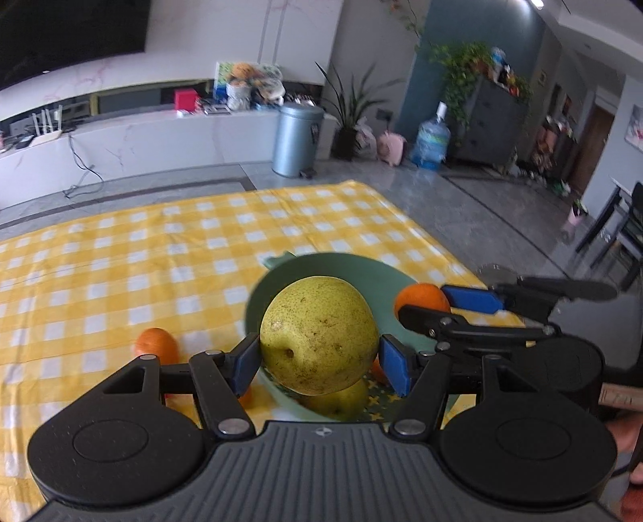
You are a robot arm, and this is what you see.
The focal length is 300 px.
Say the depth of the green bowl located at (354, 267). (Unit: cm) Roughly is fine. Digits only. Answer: 34
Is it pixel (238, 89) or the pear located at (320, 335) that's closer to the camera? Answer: pear located at (320, 335)
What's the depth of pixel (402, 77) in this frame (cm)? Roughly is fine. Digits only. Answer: 204
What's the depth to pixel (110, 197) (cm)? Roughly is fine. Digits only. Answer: 119
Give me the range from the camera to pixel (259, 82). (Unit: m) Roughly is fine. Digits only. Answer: 1.56
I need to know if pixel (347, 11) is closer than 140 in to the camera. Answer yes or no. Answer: yes
